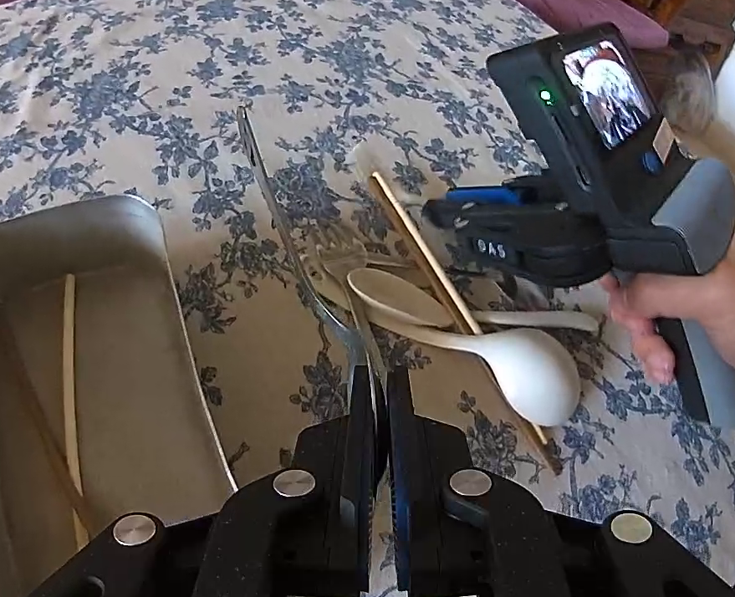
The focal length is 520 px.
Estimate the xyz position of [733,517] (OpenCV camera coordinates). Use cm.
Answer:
(21.9, 13.9, 23.3)

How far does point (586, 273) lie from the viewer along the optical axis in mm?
206

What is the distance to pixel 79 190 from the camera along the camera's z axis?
0.30 m

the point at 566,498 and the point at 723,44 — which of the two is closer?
the point at 566,498

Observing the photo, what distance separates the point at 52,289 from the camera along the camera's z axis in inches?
9.93

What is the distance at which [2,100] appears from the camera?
34.6cm

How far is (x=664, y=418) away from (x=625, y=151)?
17.3 cm

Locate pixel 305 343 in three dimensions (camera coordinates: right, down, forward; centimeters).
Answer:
(-3.2, 2.4, 26.8)

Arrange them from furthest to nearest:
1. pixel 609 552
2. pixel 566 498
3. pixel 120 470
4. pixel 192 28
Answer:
pixel 192 28 → pixel 566 498 → pixel 120 470 → pixel 609 552

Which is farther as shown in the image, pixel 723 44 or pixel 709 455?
pixel 723 44

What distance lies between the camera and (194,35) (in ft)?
1.45

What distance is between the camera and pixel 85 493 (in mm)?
200

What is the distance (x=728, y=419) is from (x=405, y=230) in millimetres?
221

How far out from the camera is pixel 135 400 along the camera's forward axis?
23.2 centimetres

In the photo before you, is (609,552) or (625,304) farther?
(625,304)

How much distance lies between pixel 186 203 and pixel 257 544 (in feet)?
0.92

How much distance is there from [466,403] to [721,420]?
5.51 inches

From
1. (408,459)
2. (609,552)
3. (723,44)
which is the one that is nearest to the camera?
(609,552)

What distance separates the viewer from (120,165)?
1.057 feet

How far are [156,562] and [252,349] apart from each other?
0.653ft

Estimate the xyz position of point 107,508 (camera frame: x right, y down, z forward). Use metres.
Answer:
(-0.118, 0.098, 0.199)

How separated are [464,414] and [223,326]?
133 millimetres

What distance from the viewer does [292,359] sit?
0.26 meters
